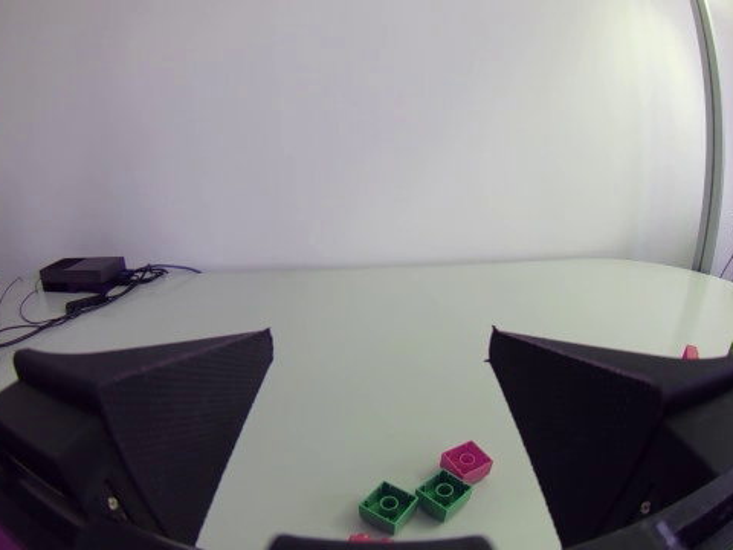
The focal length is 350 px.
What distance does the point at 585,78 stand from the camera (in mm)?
713

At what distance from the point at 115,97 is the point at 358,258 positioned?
0.753m

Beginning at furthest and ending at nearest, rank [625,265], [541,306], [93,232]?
[625,265], [93,232], [541,306]

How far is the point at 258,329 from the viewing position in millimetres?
523

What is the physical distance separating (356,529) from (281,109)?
750mm

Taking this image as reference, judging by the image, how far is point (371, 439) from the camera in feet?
1.014

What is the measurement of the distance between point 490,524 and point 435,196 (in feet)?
2.292

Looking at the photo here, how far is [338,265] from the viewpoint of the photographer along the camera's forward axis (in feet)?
2.684

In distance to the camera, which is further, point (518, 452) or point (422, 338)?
point (422, 338)

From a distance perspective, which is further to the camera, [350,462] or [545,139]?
[545,139]

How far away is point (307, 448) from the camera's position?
29.5cm

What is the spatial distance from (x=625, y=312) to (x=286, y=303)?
2.096ft

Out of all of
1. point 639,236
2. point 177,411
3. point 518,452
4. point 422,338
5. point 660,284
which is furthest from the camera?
point 639,236

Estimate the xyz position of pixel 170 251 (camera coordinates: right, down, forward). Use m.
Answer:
(-0.488, -0.051, 0.763)

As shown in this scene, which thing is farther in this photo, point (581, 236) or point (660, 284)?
point (581, 236)

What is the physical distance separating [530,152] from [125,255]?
108.2 cm

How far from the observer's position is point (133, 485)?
0.147 ft

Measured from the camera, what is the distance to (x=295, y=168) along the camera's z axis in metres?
0.734

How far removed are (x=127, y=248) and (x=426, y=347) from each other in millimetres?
772

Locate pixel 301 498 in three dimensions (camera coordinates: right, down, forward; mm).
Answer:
(-54, 184, 238)

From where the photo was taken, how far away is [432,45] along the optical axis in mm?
663

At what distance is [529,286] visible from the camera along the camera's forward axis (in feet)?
2.217

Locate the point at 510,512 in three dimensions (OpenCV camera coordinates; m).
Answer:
(0.111, 0.191, 0.211)
